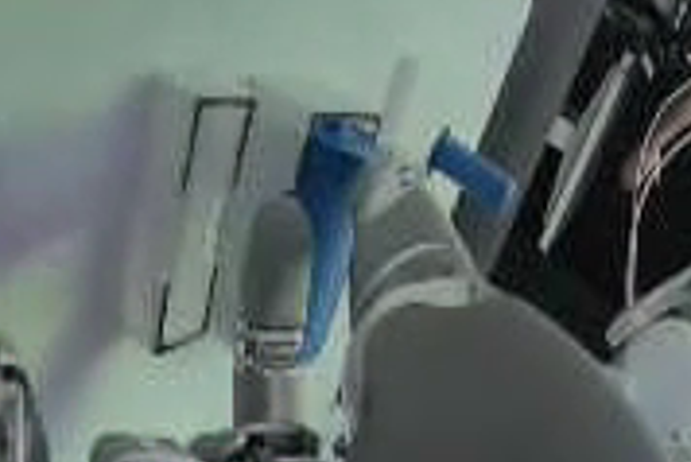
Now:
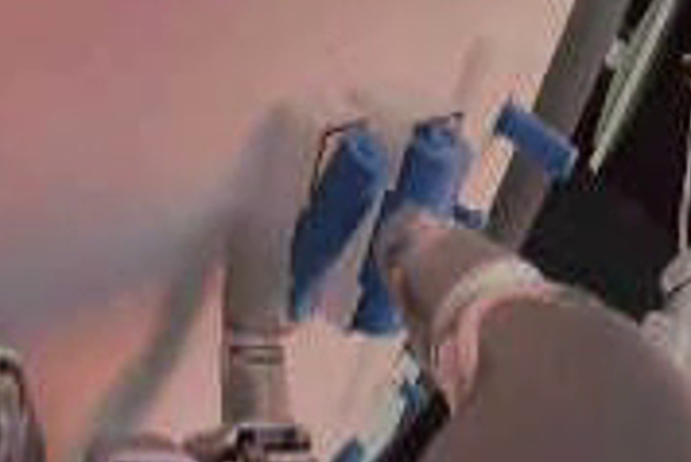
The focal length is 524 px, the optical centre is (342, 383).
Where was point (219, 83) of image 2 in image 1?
[101, 33]
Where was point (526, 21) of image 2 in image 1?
[463, 51]
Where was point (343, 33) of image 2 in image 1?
[250, 8]
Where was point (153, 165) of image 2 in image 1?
[20, 112]
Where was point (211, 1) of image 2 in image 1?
out of view
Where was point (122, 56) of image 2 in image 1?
out of view
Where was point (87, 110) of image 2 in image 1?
out of view
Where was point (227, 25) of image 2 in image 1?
out of view
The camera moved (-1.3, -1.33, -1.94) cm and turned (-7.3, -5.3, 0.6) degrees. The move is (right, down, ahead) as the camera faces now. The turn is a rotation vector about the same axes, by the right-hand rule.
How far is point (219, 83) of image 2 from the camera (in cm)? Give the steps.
Same point in image 1: (101, 33)
Lens distortion: too large to triangulate
Depth ≈ 10.1 cm
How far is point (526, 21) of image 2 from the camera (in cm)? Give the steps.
Same point in image 1: (463, 51)
Lens distortion: too large to triangulate
Depth ≈ 21.8 cm
